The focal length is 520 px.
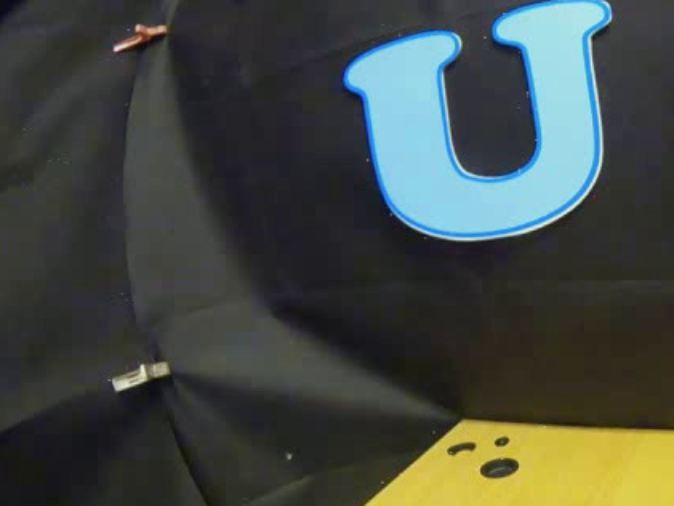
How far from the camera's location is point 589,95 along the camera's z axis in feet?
1.595

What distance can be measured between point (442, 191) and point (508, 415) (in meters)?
0.377

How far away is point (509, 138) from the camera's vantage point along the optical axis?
1.821ft

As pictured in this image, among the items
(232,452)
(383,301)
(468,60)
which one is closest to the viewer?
(468,60)

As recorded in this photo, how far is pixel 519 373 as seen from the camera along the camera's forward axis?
2.102 feet

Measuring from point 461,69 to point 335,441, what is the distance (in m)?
0.666

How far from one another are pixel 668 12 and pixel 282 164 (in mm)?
557

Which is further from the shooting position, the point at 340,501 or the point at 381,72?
the point at 340,501

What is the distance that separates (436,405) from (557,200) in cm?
41.5

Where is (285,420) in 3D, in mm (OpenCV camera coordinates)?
(-103, 306, 852)

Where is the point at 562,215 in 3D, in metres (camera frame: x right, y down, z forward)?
(0.245, -0.053, 0.536)

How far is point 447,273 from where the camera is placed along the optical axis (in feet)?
2.161

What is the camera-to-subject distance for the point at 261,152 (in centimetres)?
81.4

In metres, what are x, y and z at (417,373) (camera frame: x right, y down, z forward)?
(0.119, 0.205, 0.751)

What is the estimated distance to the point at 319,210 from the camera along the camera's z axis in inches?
30.18

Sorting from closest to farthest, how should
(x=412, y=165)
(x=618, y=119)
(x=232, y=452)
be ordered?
(x=618, y=119), (x=412, y=165), (x=232, y=452)

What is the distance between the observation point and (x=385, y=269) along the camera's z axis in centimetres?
72.1

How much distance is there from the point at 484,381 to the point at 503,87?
0.450 m

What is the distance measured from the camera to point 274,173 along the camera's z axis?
80.5cm

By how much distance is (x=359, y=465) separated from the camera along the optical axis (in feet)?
2.706

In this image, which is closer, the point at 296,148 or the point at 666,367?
the point at 666,367

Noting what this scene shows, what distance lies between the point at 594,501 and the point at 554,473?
87 mm

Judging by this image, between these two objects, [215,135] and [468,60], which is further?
[215,135]
